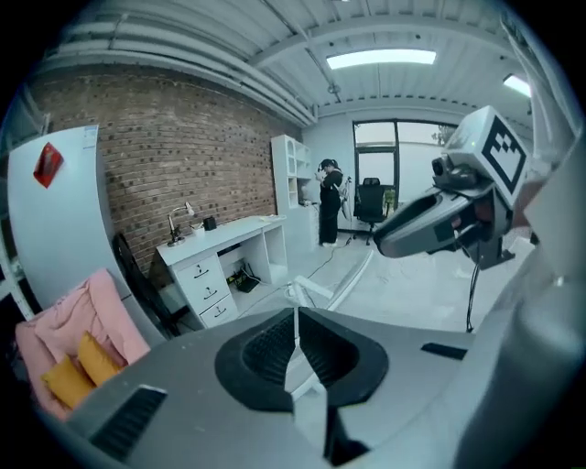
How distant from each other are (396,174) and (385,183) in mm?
335

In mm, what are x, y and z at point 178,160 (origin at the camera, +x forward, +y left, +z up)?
(1008, 1134, 727)

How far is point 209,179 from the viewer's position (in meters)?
1.34

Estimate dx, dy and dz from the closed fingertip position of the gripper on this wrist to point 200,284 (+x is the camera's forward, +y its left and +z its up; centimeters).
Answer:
(74.8, 68.7, -30.5)

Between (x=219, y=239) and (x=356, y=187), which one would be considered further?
(x=356, y=187)

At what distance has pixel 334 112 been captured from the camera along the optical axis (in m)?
2.38

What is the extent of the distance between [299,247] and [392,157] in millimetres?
2840

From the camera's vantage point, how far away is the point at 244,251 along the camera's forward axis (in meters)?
1.67

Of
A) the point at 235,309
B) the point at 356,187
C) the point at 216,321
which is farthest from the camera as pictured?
the point at 356,187

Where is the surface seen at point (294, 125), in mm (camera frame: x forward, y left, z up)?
(2643, 2, 2480)

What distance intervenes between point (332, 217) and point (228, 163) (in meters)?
1.78

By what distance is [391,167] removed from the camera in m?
2.51

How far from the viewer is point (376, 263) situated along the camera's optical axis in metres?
1.80

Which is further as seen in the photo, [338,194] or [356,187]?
[356,187]

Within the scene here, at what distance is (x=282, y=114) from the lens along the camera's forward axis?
87.68 inches

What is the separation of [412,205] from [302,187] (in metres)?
2.86

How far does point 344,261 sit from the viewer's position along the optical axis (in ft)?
6.39

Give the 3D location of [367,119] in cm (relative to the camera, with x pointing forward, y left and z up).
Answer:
(225.7, -158.8, 251.7)

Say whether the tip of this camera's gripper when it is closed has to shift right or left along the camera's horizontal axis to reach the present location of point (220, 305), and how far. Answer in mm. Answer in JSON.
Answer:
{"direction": "left", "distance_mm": 621}

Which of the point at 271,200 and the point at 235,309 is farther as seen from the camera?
the point at 271,200

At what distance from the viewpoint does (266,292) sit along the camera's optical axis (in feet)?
4.89

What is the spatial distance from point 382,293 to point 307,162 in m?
2.69

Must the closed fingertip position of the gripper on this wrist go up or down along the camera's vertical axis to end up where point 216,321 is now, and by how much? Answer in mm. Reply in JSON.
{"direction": "down", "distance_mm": 670}

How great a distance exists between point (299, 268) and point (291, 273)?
0.15 metres

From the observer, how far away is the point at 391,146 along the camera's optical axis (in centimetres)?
233.5

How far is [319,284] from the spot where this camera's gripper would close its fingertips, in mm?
1545

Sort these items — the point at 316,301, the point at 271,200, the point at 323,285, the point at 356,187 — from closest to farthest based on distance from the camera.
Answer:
the point at 316,301, the point at 323,285, the point at 271,200, the point at 356,187
